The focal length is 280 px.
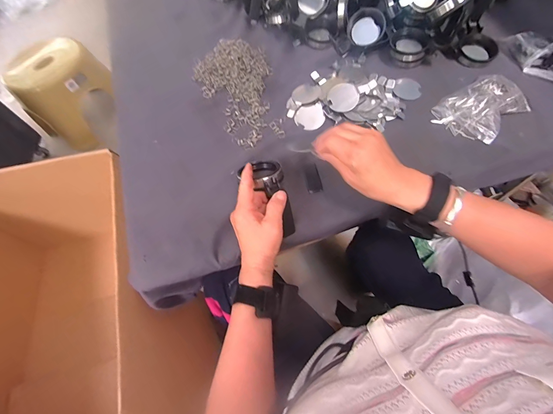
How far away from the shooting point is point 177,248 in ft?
1.402

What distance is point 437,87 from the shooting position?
1.654 feet

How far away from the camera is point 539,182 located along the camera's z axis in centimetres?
74.9

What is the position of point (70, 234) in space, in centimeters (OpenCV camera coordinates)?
(-68.0, 9.0, 94.0)

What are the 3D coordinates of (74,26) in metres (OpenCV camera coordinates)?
(-1.172, -1.050, 1.619)

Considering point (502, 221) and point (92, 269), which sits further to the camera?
point (92, 269)

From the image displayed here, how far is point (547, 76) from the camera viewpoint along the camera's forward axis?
490 mm

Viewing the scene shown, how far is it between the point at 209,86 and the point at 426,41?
0.425 m

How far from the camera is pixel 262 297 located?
34.2 cm

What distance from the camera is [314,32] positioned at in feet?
1.975

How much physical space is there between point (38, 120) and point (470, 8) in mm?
1381

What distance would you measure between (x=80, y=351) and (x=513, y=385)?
111.7 centimetres

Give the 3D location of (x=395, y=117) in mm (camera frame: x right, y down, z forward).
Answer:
(211, -160, 483)

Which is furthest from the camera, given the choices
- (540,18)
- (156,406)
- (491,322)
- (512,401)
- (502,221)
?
(540,18)

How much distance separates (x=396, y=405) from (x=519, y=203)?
3.216ft

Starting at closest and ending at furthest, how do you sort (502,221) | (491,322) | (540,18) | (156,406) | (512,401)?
(512,401) < (491,322) < (502,221) < (156,406) < (540,18)

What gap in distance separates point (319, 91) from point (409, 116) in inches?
6.61

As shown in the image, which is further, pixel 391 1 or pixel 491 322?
pixel 391 1

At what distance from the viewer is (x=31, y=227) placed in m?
0.861

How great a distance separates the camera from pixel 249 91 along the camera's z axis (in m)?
0.524

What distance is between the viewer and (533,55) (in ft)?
1.614

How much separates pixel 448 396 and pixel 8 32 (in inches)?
89.08
